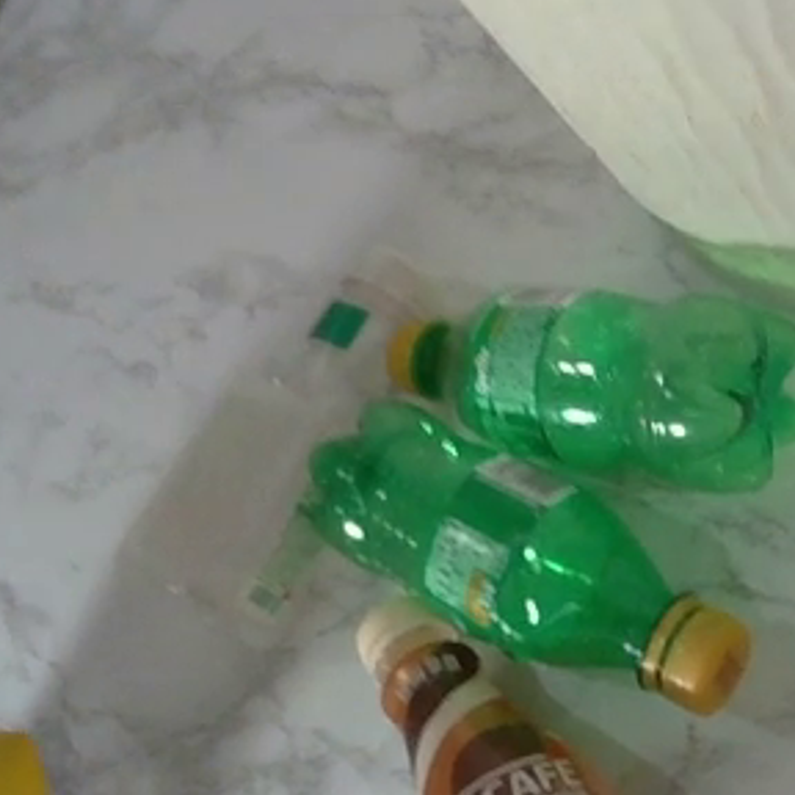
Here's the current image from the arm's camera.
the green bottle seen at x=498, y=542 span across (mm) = 53
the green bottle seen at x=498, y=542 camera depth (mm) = 332
